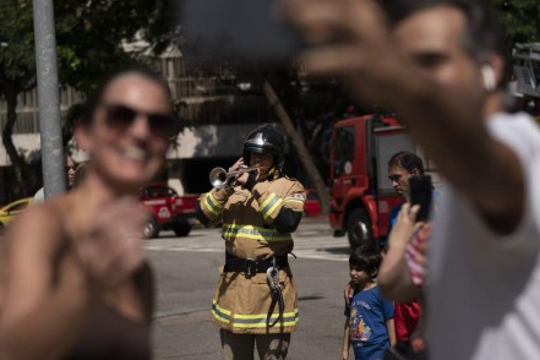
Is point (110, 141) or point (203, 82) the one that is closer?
point (110, 141)

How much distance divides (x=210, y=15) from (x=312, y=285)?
1489 centimetres

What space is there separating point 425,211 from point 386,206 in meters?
16.7

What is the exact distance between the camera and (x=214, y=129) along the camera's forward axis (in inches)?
2116

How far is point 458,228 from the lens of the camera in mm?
2257

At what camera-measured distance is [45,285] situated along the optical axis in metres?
2.33

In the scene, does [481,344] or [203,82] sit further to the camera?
[203,82]

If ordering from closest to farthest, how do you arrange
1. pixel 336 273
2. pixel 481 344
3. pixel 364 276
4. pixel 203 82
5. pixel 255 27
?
1. pixel 255 27
2. pixel 481 344
3. pixel 364 276
4. pixel 336 273
5. pixel 203 82

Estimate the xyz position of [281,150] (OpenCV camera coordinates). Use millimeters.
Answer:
(71, -194, 7703)

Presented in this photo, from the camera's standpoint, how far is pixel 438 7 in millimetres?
2392

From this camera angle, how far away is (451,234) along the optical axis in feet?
7.60

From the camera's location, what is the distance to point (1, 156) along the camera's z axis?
5893 centimetres

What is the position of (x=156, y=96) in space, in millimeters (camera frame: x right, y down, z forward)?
(-263, -194, 2747)

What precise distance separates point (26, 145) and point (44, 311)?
186 feet

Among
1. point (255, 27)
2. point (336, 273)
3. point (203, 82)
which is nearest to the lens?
point (255, 27)

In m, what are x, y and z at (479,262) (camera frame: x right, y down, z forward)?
(0.39, 0.15, 2.21)

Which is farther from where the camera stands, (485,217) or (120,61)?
(120,61)

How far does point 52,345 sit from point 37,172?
57016mm

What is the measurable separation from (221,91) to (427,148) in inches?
2040

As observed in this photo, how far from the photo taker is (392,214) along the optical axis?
639 cm

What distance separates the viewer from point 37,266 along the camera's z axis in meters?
2.37

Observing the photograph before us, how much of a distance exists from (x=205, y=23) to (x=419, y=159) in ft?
15.8

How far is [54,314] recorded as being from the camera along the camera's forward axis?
87.0 inches
